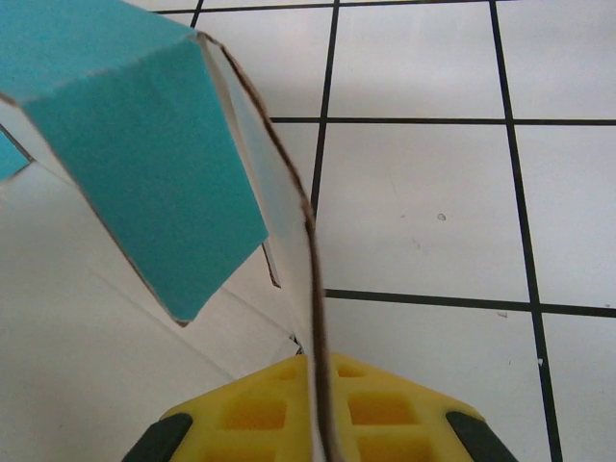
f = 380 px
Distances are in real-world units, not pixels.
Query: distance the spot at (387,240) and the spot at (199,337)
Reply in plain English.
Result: Measured point to point, the spot at (387,240) and the spot at (199,337) are 0.097 metres apart.
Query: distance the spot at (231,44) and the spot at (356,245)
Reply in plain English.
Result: Measured point to point, the spot at (231,44) and the spot at (356,245) are 0.166 metres apart.
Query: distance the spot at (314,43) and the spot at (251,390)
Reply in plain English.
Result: Measured point to point, the spot at (314,43) and the spot at (251,390) are 0.229 metres apart.
